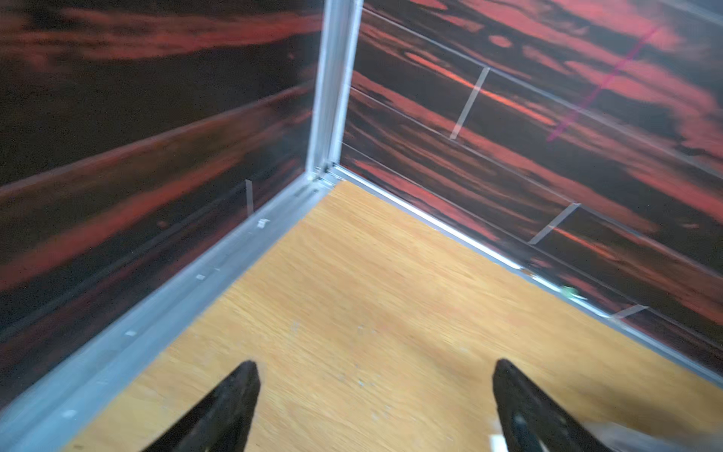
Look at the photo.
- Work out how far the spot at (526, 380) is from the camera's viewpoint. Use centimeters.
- roughly 8 cm
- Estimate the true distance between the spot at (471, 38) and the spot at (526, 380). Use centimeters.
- roughly 41 cm
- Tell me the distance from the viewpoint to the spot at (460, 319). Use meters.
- roughly 0.38 m
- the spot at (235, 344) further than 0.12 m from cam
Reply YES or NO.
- YES
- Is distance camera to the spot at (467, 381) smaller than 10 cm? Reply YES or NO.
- NO
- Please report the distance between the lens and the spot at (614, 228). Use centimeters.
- roughly 40 cm
